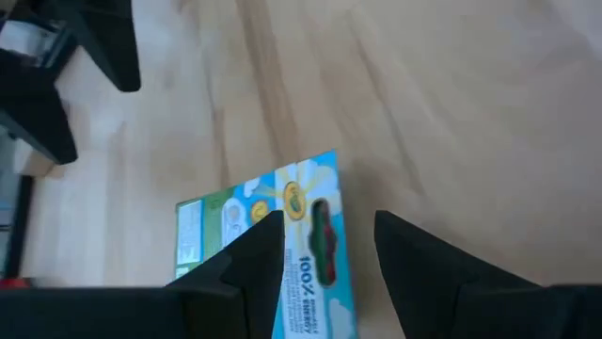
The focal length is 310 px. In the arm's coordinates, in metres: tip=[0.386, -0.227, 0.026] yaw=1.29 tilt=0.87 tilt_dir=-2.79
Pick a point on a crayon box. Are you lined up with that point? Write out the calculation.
Crayon box: pixel (301, 236)
Going straight down, the gripper lands at: (337, 227)
Error right in the image ~ -0.016 m
Error up in the image ~ -0.003 m
Image right, in the arm's axes = (cos(yaw), sin(yaw)) = (cos(1.29), sin(1.29)) = (0.277, 0.961)
Image up, in the arm's axes = (-sin(yaw), cos(yaw)) = (-0.961, 0.277)
Move = error right * image right + error up * image up = -0.016 * (0.277, 0.961) + (-0.003) * (-0.961, 0.277) = (-0.002, -0.016) m
Target = tip + move = (0.386, -0.227) + (-0.002, -0.016) = (0.384, -0.243) m
Length of the move = sqrt((-0.002)**2 + (-0.016)**2) = 0.016 m
Lined up (within 0.02 m)? 0.016 < 0.02, so yes
